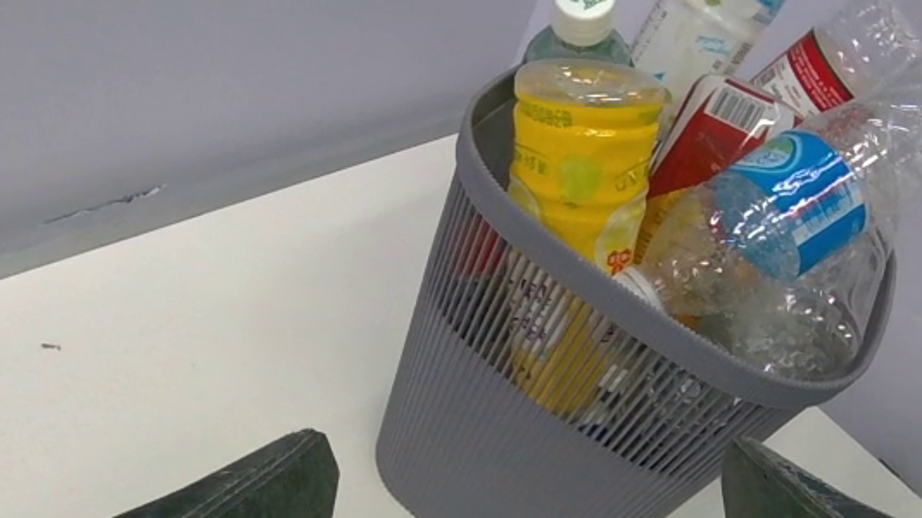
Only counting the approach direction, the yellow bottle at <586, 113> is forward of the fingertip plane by 0.225 metres.
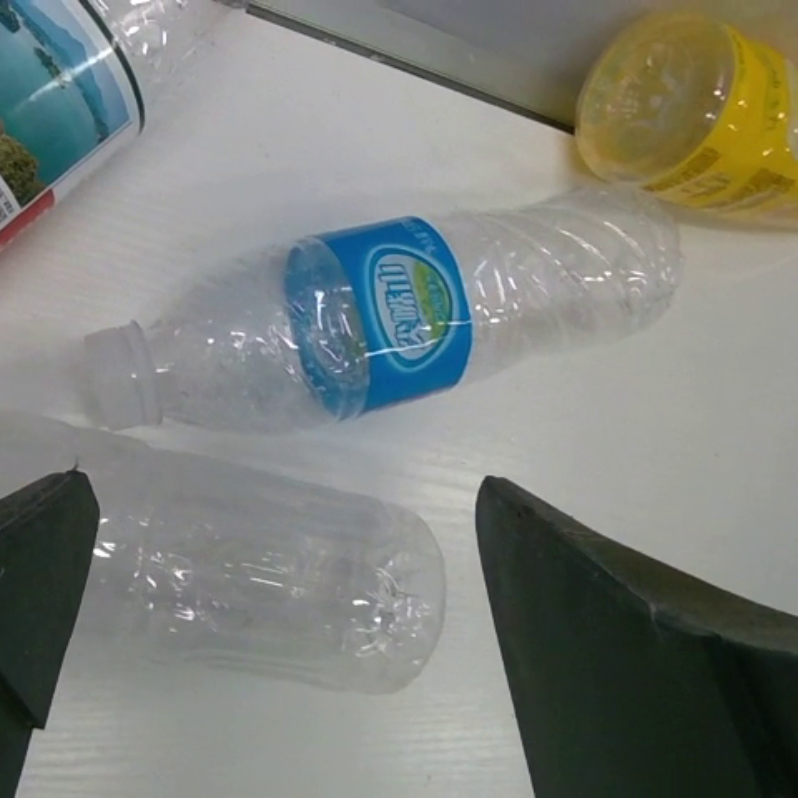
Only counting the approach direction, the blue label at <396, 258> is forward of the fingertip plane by 0.099 metres.
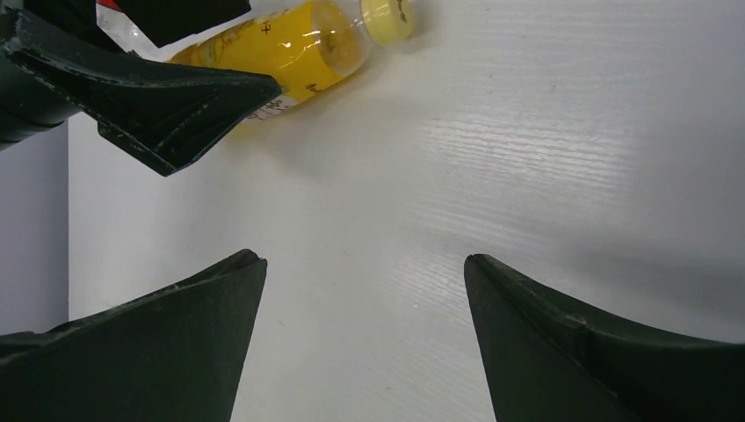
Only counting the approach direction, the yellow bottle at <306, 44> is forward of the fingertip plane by 0.130 metres.
